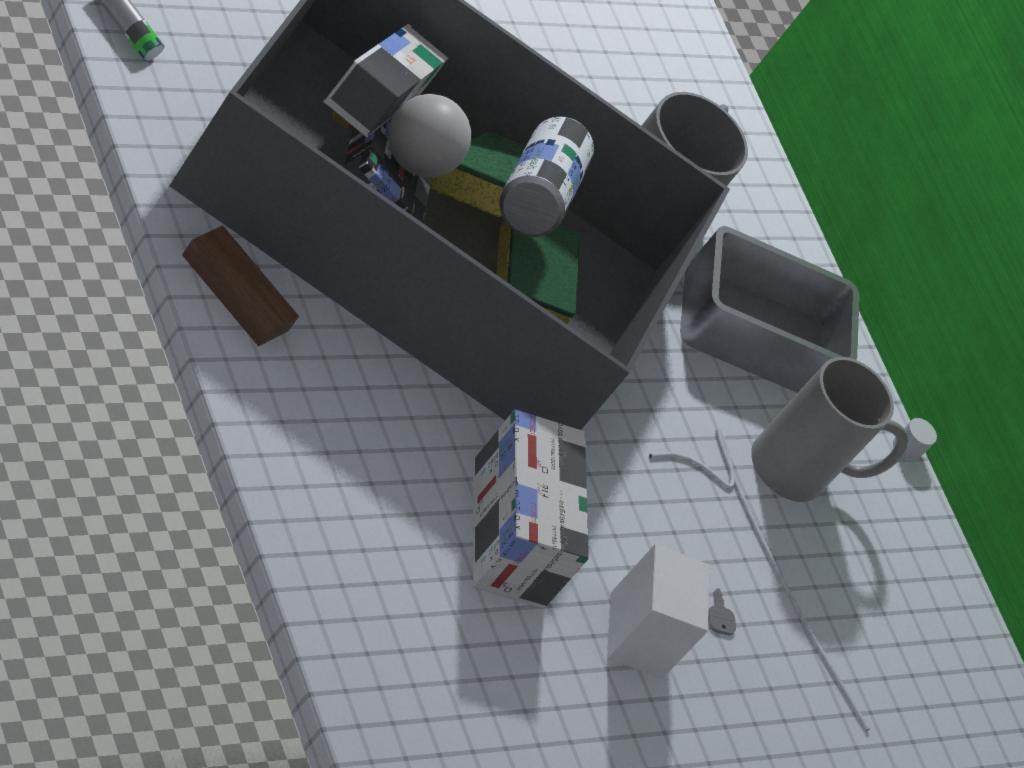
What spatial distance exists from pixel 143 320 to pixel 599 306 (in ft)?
3.257

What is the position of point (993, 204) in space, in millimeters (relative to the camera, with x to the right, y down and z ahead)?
(439, -163, 3128)

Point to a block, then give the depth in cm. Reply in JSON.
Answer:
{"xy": [659, 611], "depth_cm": 261.8}

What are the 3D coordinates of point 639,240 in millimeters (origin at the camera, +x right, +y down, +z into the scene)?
(109, -123, 2937)

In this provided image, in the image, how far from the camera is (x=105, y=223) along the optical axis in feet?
12.528

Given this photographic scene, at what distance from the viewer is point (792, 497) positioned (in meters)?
2.865

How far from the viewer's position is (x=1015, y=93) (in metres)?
3.101

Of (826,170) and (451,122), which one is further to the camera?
(826,170)

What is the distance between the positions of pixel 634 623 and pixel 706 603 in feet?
0.191

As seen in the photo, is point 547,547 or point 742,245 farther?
point 742,245

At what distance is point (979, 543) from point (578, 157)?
24.39 inches

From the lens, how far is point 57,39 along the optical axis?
2.811 metres

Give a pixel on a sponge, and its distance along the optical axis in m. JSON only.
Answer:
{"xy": [542, 267], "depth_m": 2.840}

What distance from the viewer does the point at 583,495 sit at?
2650 millimetres

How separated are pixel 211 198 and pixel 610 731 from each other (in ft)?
1.739

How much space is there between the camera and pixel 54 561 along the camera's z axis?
3.511 meters

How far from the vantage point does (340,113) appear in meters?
2.707

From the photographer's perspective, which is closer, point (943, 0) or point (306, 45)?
point (306, 45)

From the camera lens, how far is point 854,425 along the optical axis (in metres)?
2.791
